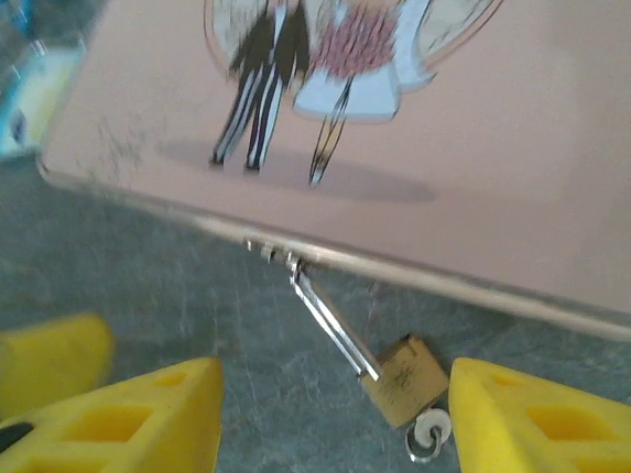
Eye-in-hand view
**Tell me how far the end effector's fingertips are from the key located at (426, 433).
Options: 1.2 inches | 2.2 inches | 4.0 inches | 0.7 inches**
4.0 inches

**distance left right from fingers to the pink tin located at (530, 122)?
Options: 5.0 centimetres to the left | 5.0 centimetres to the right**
5.0 centimetres to the right

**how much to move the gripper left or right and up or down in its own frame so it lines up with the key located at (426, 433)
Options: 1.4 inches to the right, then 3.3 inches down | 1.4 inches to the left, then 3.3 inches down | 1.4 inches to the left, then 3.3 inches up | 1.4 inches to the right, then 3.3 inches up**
1.4 inches to the right, then 3.3 inches down

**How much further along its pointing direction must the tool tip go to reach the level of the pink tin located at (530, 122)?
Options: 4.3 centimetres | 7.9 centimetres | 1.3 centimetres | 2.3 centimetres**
4.3 centimetres

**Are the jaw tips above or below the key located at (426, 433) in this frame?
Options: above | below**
above

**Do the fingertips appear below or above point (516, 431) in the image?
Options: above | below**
above

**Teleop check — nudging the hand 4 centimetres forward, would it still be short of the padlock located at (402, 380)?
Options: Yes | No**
Yes

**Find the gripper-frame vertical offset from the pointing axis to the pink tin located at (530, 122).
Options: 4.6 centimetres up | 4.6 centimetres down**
4.6 centimetres up

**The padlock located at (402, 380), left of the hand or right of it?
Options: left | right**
right

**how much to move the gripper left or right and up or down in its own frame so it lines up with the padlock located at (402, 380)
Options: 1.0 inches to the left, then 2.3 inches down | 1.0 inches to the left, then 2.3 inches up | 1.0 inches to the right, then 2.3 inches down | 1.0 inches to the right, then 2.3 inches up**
1.0 inches to the right, then 2.3 inches down

